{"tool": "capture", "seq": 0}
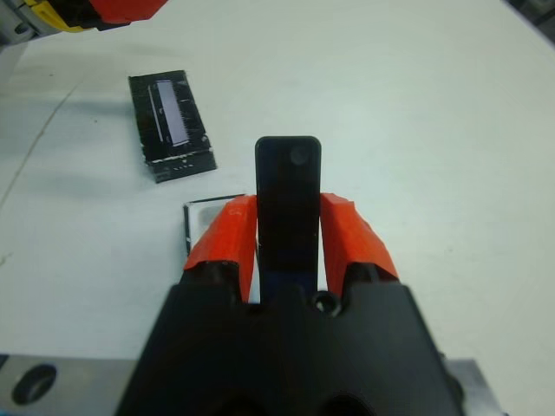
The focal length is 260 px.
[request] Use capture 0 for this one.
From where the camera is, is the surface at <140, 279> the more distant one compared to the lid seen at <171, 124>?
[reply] No
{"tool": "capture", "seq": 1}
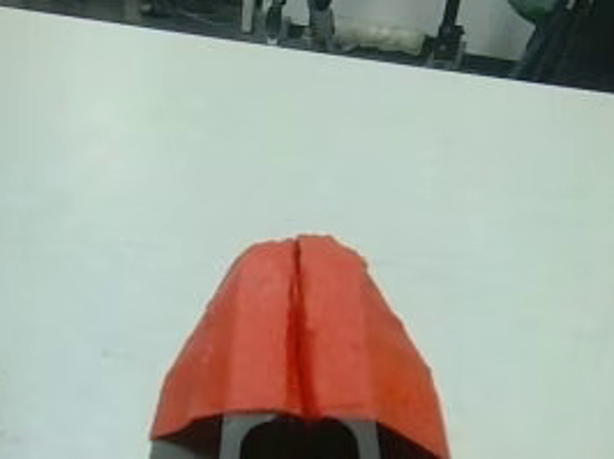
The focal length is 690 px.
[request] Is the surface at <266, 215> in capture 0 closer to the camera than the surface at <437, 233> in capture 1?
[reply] Yes
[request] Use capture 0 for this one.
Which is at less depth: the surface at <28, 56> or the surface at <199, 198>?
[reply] The surface at <199, 198>
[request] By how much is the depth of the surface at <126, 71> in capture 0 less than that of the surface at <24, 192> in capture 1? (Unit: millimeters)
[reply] 66 mm
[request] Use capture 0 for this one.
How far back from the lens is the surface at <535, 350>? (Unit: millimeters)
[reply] 185 mm
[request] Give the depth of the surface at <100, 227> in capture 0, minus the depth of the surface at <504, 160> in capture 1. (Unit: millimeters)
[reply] -285 mm
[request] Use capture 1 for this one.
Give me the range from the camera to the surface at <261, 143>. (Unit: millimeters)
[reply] 465 mm
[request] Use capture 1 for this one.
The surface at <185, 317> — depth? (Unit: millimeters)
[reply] 282 mm
